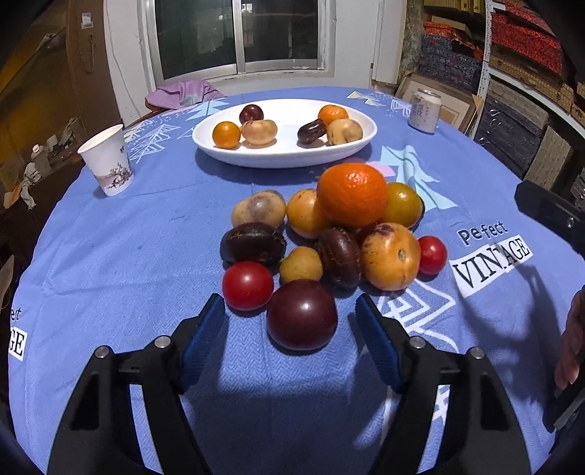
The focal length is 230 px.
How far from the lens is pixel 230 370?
4.43 inches

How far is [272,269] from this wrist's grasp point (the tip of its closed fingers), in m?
0.031

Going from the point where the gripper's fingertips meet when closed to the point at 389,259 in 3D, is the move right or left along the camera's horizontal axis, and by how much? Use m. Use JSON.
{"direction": "right", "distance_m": 0.061}

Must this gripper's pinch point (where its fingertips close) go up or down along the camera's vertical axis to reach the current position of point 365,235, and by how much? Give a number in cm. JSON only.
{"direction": "up", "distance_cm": 3.8}

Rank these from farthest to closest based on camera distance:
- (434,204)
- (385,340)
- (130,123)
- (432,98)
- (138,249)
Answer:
1. (130,123)
2. (432,98)
3. (434,204)
4. (138,249)
5. (385,340)

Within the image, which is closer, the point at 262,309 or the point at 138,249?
the point at 262,309

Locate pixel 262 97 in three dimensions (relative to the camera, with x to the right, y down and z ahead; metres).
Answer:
(-0.066, -0.362, 0.483)

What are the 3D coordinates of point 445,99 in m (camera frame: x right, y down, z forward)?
(0.924, -0.833, 0.886)

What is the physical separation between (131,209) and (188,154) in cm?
12.8

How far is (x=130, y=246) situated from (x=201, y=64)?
1480 mm

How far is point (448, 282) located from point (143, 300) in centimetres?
23.7

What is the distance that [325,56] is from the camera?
3.682ft

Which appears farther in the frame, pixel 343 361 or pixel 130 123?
pixel 130 123

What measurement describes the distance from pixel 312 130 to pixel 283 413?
280mm

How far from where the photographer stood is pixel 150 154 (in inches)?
12.36

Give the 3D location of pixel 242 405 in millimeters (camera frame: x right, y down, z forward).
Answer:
(-26, 91, 98)

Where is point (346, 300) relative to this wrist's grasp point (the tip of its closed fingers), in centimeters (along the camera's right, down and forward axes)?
(3.8, 0.5, 1.2)

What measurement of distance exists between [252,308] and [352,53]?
5.376 feet

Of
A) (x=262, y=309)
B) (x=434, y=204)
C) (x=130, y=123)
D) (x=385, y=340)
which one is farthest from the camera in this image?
(x=130, y=123)

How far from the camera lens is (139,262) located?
163 millimetres

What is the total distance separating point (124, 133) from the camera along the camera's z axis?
0.424 m

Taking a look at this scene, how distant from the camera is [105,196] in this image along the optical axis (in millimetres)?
237

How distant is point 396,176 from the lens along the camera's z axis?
0.244 meters

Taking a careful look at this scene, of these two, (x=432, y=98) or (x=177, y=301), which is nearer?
(x=177, y=301)

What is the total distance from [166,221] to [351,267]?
0.175 metres

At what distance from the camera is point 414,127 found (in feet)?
1.250

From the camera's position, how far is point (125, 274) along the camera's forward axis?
0.509 ft
